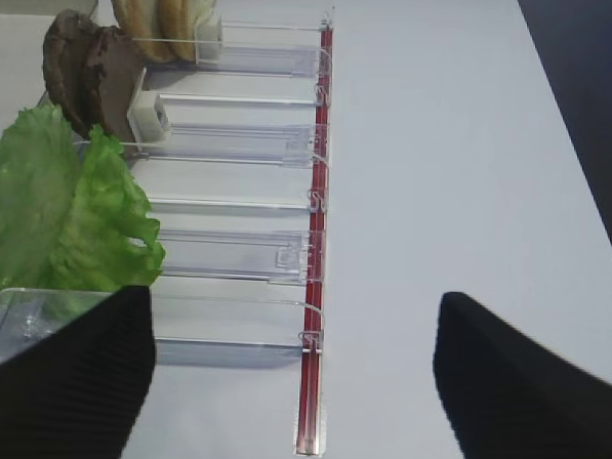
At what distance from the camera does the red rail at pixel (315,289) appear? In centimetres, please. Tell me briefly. Roughly 31.4 cm from the viewpoint.
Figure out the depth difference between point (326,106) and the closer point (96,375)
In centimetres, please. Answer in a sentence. Depth difference is 32.5 cm.
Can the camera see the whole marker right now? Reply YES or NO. NO
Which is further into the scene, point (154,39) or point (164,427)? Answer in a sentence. I think point (154,39).
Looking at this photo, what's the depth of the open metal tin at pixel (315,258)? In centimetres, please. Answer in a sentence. I don't see any open metal tin in this image.
